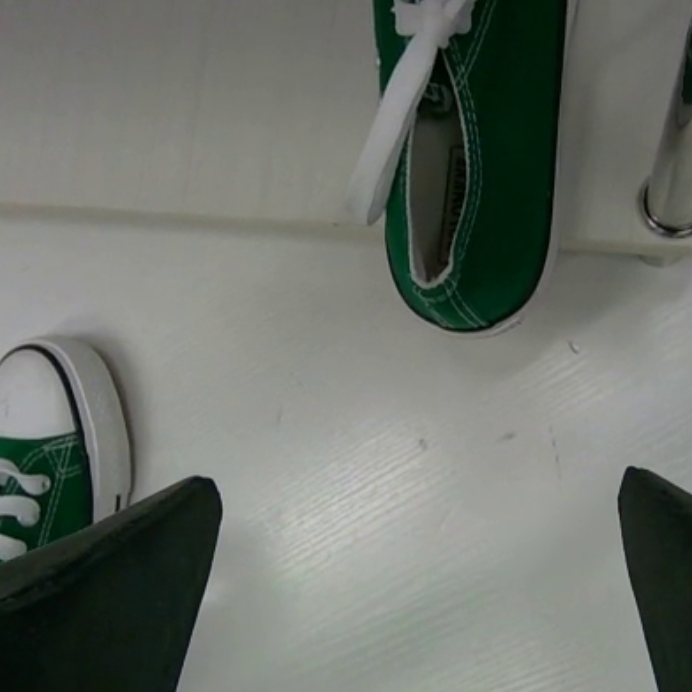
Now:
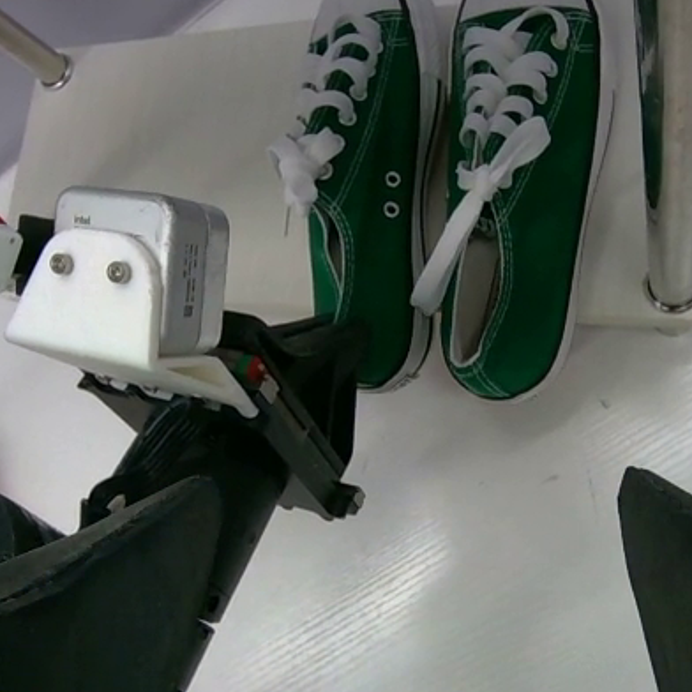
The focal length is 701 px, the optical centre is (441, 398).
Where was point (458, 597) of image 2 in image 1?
[393, 576]
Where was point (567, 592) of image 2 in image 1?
[523, 572]
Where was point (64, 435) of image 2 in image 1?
out of view
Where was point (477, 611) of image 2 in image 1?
[416, 593]
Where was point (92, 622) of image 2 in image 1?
on the gripper
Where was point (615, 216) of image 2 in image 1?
[604, 108]
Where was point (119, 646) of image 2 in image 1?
on the gripper
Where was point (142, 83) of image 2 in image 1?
out of view
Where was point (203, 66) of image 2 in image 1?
out of view
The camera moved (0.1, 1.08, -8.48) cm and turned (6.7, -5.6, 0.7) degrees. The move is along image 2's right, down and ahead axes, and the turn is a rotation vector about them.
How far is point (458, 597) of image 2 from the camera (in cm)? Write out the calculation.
Match in image 1: (393, 576)
Lens distortion: small
Without the rotation = (393, 576) rotated by (-6.7, 5.6, -0.7) degrees = (464, 666)
Shift in y = 666 - 597 = 69 px
Pixels from centre = 666 - 398 = 268 px
Depth = (focal length * move down - pixels from centre * move ahead) / shift = (701 * 1.08 - 268 * (-8.48)) / 69 = (757.08 - (-2272.64)) / 69 = 3029.72 / 69 = 43.9 cm
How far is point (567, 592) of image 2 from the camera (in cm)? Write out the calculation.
Match in image 1: (523, 572)
Lens distortion: small
Without the rotation = (523, 572) rotated by (-6.7, 5.6, -0.7) degrees = (601, 664)
Shift in y = 664 - 592 = 72 px
Pixels from centre = 664 - 398 = 266 px
Depth = (focal length * move down - pixels from centre * move ahead) / shift = (701 * 1.08 - 266 * (-8.48)) / 72 = (757.08 - (-2255.68)) / 72 = 3012.76 / 72 = 41.8 cm
